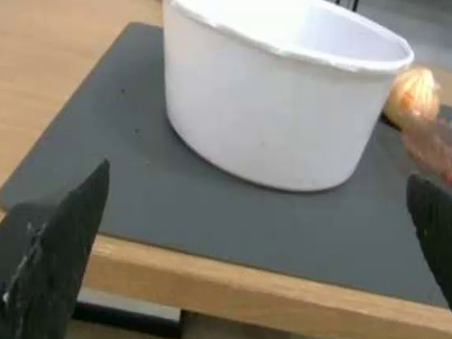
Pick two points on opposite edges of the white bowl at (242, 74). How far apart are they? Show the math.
True size ≈ 18.1 cm
Opposite edges: (164, 45), (374, 123)
Size in pixels = √((374 - 164)² + (123 - 45)²) = 224 px
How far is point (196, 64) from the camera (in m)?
0.296
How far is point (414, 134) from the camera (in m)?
0.441
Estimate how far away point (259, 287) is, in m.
0.248
